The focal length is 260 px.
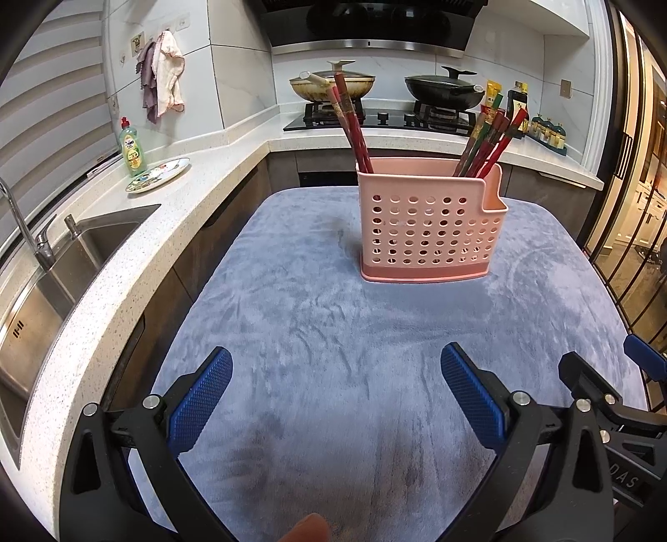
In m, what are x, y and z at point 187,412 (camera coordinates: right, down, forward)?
(-0.051, 0.050, 0.069)

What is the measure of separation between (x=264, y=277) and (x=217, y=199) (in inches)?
9.06

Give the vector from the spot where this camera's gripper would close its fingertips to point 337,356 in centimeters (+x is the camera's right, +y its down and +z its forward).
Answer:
(0.3, 5.6, 13.0)

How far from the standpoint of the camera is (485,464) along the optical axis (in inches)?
6.00

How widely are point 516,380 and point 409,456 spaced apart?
0.142 metres

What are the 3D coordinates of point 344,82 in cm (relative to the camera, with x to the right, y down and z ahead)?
(0.8, -16.5, 18.1)

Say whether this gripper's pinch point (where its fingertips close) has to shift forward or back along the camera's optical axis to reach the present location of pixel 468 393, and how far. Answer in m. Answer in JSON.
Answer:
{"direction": "back", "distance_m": 0.047}

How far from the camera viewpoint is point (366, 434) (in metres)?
0.196

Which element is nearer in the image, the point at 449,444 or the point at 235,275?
the point at 449,444

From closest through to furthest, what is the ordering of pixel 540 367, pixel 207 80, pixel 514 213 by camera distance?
pixel 540 367 < pixel 514 213 < pixel 207 80

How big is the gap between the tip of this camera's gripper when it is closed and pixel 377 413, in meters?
0.133

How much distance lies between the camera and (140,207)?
1.428 feet

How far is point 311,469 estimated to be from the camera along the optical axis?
17.4 cm

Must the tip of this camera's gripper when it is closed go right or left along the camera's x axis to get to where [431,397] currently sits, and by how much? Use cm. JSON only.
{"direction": "right", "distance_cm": 9.4}

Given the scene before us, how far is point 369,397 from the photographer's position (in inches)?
8.79

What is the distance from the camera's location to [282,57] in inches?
35.92

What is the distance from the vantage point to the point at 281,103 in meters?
1.094

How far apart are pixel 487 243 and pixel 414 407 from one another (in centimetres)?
21.8

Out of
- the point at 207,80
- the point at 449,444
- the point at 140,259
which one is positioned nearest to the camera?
the point at 449,444

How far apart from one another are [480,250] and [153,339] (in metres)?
0.483

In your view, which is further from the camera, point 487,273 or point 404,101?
point 404,101

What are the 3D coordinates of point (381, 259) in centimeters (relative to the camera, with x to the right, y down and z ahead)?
(5.8, -1.4, 31.3)

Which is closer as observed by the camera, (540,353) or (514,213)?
(540,353)

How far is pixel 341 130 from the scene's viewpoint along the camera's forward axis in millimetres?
710

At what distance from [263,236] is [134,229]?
256 millimetres

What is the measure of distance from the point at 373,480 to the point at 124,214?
65.2 cm

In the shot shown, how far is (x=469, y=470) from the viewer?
15.3 centimetres
